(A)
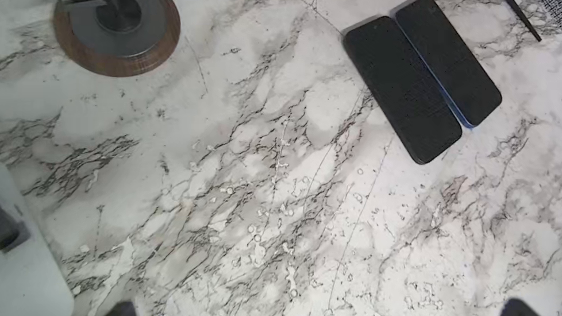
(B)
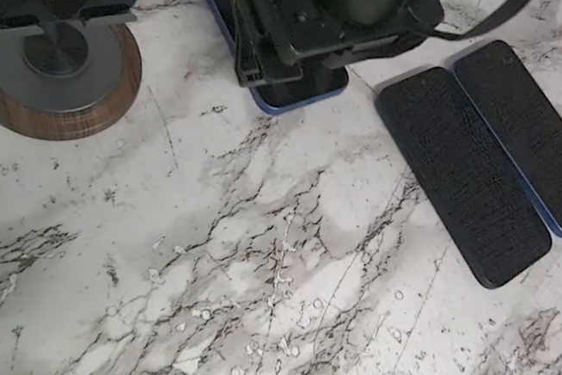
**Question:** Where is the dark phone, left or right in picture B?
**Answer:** Right.

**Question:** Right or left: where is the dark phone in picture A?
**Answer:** Right.

